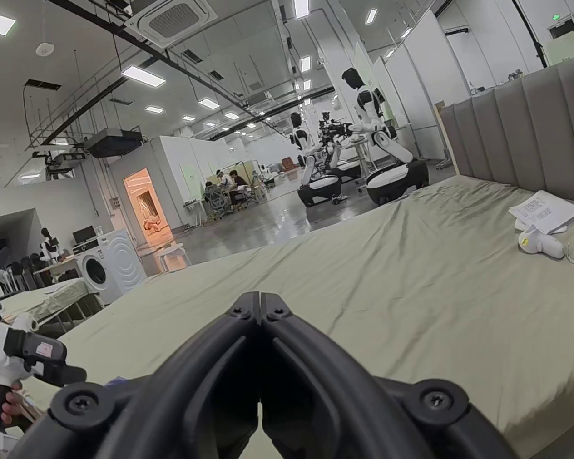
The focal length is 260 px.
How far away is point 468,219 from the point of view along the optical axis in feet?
2.287

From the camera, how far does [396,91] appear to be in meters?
3.826

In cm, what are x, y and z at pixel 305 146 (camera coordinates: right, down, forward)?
(32.6, -134.3, 408.3)

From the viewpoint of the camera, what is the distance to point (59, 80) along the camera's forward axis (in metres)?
4.163

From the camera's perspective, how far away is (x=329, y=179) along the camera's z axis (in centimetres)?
419.8

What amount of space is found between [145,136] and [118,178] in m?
1.810

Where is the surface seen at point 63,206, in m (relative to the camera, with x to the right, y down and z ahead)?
(-6.671, -0.421, 5.782)

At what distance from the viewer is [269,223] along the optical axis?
4511mm

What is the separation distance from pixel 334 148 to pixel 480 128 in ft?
14.991

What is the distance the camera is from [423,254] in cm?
66.0

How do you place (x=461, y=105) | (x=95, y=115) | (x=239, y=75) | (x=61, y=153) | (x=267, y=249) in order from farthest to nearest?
(x=239, y=75), (x=95, y=115), (x=61, y=153), (x=267, y=249), (x=461, y=105)

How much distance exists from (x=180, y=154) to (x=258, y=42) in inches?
186.64

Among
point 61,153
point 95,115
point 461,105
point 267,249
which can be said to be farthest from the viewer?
point 95,115

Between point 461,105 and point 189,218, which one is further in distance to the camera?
point 189,218

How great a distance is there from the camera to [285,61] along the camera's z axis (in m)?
7.907

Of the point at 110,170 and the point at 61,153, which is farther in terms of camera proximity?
the point at 110,170

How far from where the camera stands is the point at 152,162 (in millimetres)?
7228

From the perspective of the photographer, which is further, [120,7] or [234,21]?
[234,21]

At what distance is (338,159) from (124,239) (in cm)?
431.7

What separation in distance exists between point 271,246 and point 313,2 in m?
7.050

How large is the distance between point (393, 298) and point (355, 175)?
496.4 cm

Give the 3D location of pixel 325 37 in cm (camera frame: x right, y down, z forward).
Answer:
(114.5, -481.8, 532.1)

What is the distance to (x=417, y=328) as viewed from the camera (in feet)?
1.407
